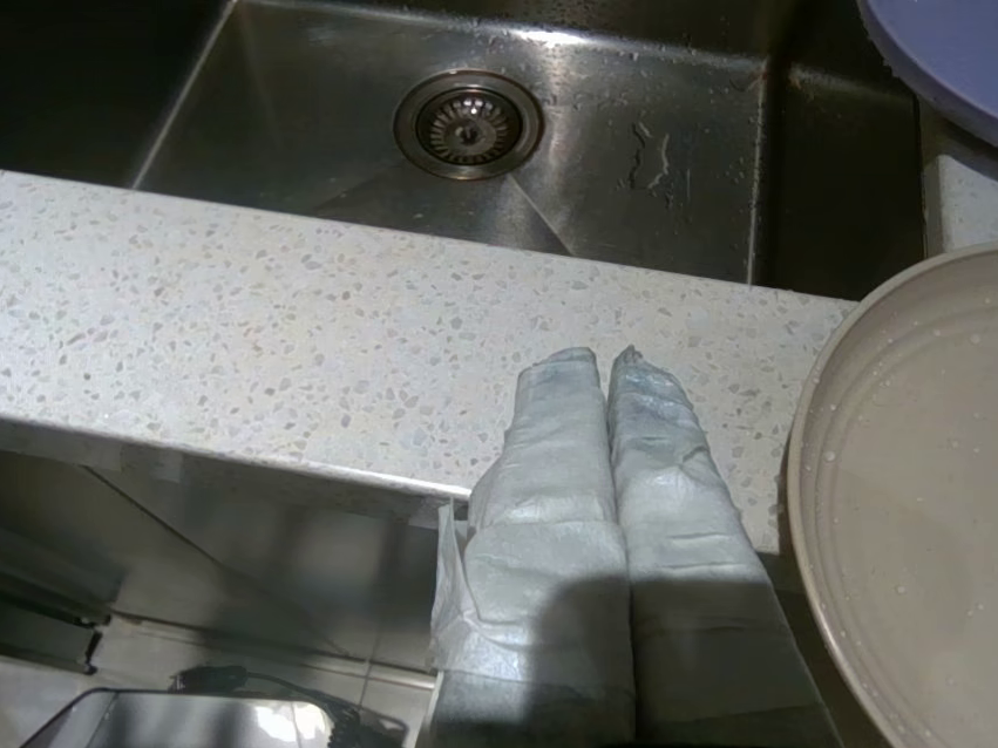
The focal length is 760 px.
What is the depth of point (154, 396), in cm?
25.9
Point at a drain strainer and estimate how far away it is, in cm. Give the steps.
Location: (468, 121)
Opposite edges: (395, 124), (541, 124)
Size in the image = 541 - 395 = 146 px
Physical size: about 11.8 cm
Distance = focal length * physical size / size in the image = 760 * 11.8 / 146 = 61.4 cm
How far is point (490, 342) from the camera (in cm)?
26.9
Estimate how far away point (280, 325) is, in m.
0.271
